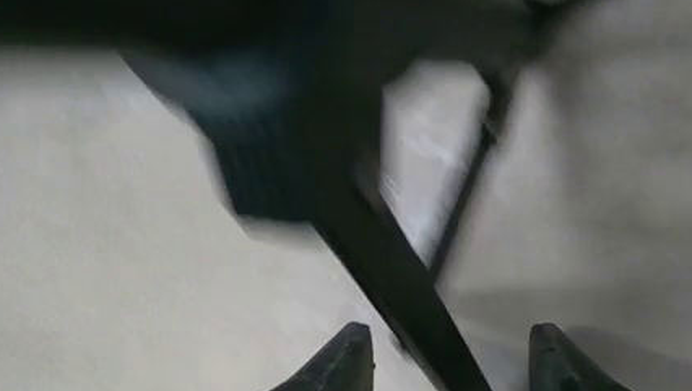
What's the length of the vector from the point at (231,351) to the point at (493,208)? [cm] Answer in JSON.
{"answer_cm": 8.6}

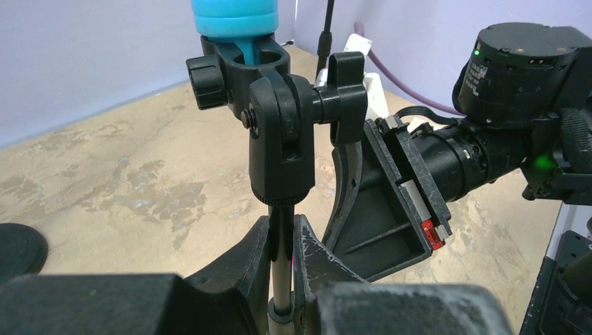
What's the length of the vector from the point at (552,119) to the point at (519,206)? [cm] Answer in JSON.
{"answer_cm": 35.0}

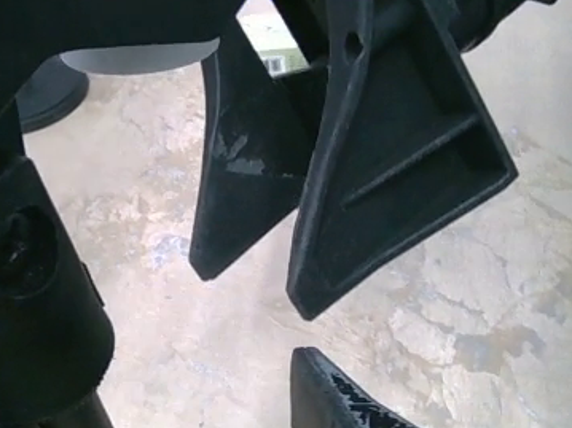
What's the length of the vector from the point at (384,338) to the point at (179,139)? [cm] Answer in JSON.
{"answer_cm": 24.1}

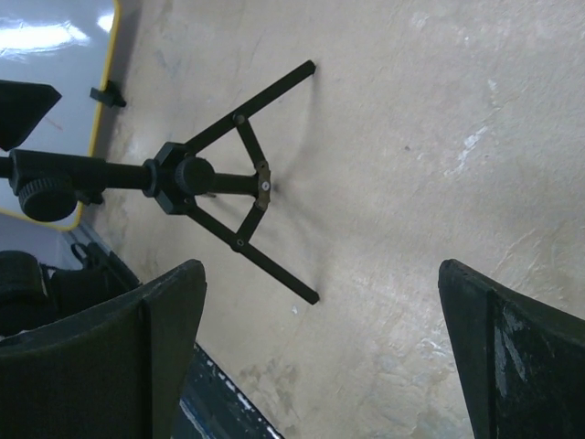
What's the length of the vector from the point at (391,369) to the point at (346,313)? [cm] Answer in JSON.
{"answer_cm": 4.3}

